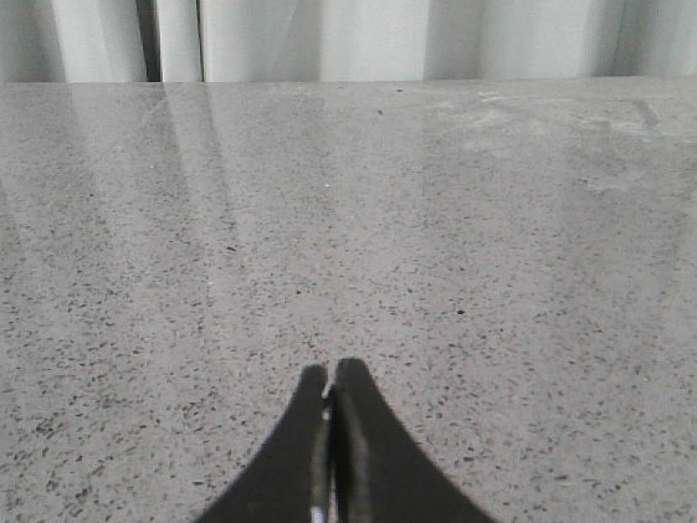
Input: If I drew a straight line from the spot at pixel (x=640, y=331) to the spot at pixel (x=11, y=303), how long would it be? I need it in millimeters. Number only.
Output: 276
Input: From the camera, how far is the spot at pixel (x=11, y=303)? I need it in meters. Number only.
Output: 0.279
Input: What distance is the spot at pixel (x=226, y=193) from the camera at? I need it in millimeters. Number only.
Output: 387
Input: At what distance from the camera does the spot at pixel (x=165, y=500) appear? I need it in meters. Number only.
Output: 0.188
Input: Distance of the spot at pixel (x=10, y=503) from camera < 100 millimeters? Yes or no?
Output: No
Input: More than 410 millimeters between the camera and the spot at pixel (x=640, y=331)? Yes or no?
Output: No
